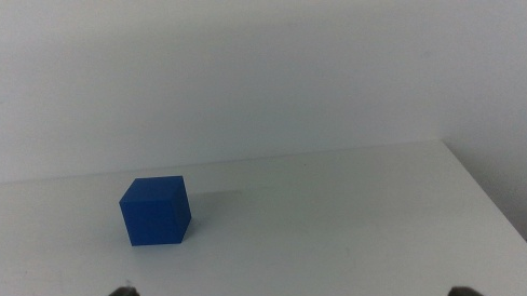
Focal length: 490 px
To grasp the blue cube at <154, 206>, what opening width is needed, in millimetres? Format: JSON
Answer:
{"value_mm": 70}
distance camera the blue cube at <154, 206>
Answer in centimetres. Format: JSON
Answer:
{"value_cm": 46.4}
